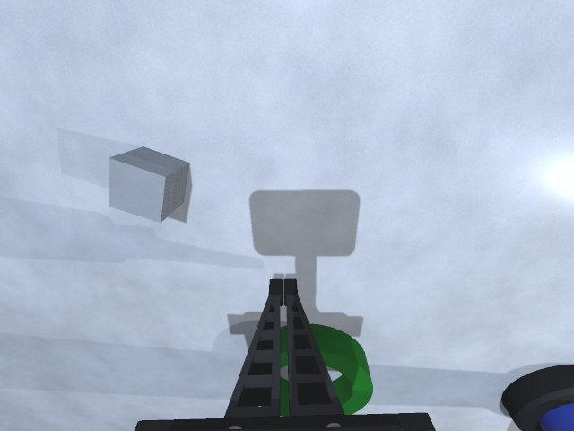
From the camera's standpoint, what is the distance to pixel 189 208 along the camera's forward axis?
6.23 inches

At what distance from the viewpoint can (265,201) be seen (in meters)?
0.152

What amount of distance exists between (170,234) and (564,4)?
0.780 ft

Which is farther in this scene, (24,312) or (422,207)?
(24,312)

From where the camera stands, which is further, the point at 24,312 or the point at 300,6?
the point at 24,312

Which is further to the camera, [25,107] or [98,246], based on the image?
[98,246]

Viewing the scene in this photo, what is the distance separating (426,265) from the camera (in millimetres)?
167

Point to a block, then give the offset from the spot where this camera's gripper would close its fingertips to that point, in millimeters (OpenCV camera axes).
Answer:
[147,183], offset (-69, -63, -40)

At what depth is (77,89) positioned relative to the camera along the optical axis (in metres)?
0.129

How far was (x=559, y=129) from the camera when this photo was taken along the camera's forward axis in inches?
4.85

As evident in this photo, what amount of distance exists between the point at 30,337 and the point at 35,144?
216 millimetres

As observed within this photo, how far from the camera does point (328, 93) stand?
0.401ft

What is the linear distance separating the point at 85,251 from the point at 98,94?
0.119m

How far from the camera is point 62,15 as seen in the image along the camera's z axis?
0.375ft

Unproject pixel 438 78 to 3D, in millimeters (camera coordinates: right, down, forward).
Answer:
(75, -67, 116)

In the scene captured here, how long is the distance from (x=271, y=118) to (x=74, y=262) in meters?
0.193

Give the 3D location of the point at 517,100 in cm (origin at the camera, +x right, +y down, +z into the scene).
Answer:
(11.6, -5.8, 11.8)

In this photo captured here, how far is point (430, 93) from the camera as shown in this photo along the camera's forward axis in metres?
0.119
